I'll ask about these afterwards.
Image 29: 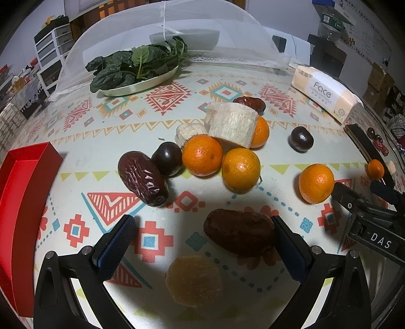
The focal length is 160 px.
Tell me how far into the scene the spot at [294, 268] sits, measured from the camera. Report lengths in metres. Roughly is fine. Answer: Around 0.06 m
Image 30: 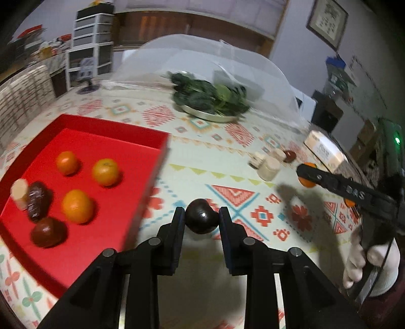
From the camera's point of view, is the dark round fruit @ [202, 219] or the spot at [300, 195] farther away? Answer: The spot at [300, 195]
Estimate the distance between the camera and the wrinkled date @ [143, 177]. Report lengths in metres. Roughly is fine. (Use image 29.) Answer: Around 0.10 m
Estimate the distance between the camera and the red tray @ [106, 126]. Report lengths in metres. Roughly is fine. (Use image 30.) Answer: Around 0.21 m
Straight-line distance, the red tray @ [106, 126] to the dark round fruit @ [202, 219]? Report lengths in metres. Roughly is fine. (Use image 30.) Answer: Around 0.21 m
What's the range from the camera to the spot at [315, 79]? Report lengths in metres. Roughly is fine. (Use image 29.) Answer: Around 0.20 m
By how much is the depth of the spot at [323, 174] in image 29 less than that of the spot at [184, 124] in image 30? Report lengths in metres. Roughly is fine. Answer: 0.21 m
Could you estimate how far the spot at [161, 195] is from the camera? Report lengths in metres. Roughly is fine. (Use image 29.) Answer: Around 0.10 m
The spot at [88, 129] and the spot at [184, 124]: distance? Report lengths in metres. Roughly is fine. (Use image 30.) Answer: Around 0.19 m
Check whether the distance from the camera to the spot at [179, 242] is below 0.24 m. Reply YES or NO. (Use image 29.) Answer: YES
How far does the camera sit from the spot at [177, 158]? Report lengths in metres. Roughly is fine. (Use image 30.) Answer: Around 0.23 m
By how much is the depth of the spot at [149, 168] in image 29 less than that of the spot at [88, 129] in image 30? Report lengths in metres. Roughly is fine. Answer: 0.11 m
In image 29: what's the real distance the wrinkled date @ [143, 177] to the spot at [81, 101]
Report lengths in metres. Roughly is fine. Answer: Around 0.30 m
